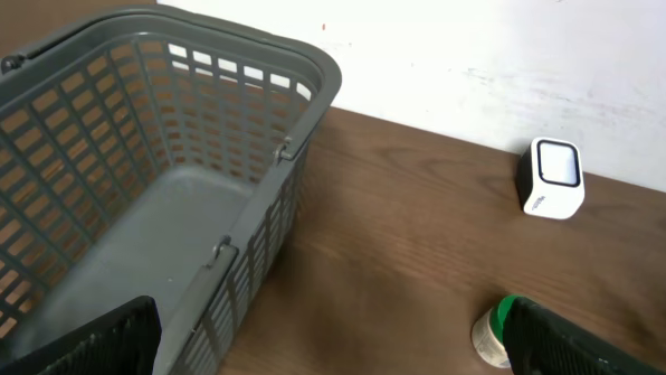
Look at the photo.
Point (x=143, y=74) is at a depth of 479 millimeters.
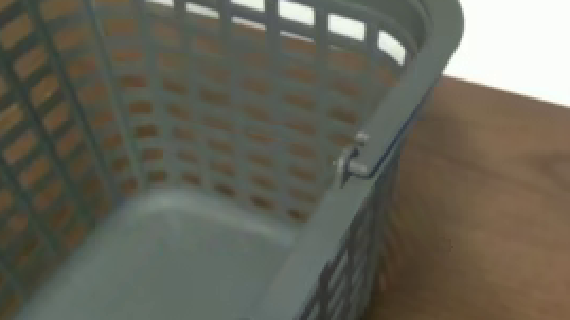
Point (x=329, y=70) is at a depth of 469 millimeters.
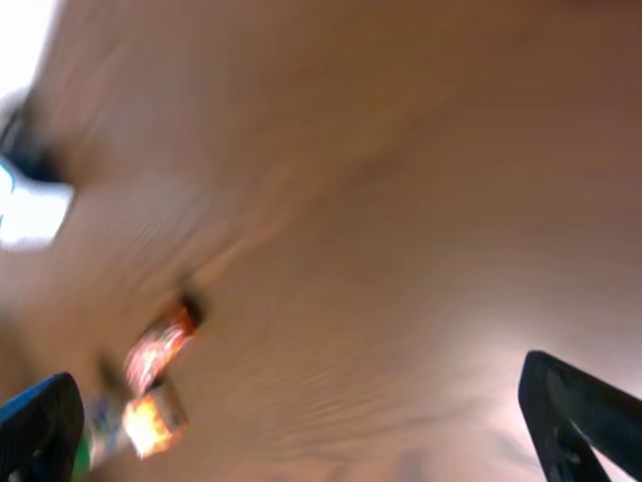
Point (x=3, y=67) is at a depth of 448 millimeters.
